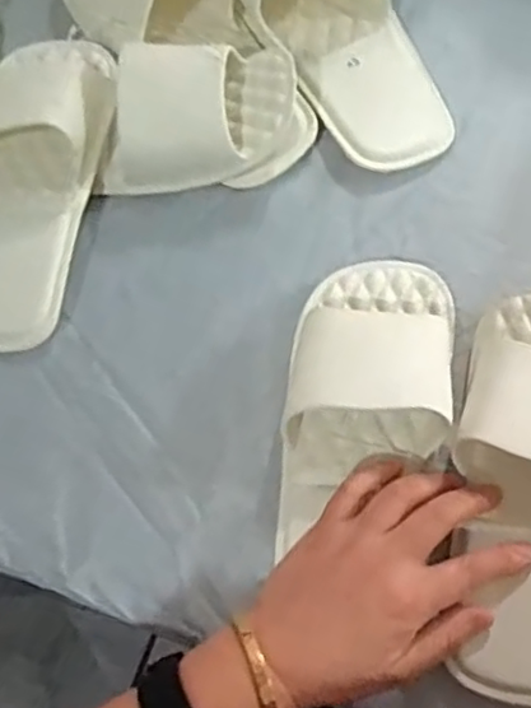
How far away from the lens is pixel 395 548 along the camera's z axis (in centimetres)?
39.7

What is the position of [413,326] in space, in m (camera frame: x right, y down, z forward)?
(0.096, -0.018, 0.480)

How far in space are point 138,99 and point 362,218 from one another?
0.541 feet

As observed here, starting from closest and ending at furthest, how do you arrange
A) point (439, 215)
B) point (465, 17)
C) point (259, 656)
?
point (259, 656), point (439, 215), point (465, 17)

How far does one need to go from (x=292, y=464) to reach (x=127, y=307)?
15.8cm

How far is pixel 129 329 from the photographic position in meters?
0.527

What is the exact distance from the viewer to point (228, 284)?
521 mm

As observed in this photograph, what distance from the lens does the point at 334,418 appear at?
0.459m

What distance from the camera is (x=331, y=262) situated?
51.9 centimetres

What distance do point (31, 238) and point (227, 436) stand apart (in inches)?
7.23

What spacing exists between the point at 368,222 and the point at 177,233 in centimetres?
13.2

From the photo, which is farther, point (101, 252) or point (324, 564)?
point (101, 252)

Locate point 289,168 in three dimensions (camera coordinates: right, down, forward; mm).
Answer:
(19, -133, 545)

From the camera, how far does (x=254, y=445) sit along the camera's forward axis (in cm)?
48.1

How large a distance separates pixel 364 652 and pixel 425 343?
0.189 metres

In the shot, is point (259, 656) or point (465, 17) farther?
point (465, 17)

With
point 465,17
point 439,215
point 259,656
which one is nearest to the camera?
point 259,656

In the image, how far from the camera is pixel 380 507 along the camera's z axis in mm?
412

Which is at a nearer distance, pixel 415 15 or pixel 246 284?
pixel 246 284

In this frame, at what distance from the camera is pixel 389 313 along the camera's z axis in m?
0.483

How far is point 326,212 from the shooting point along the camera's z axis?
530 millimetres

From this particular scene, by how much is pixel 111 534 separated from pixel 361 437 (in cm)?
15.8

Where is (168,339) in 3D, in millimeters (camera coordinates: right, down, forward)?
(-60, -10, 516)
